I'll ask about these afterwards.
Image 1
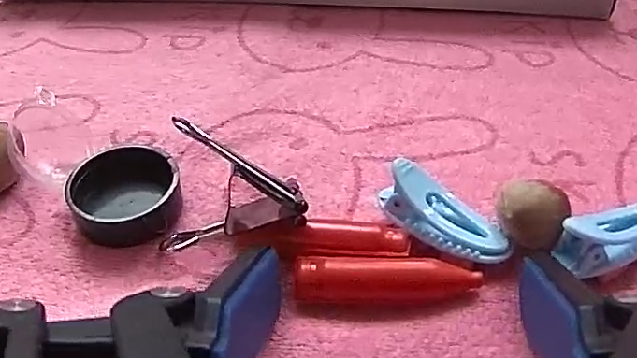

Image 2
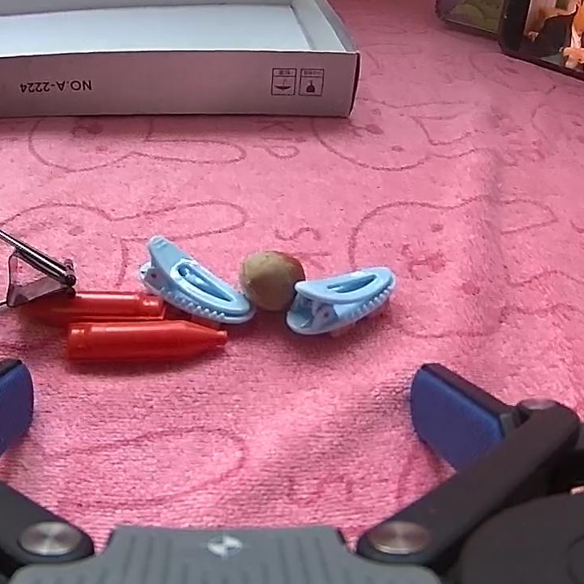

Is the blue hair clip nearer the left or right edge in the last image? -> left
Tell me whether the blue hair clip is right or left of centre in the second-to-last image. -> right
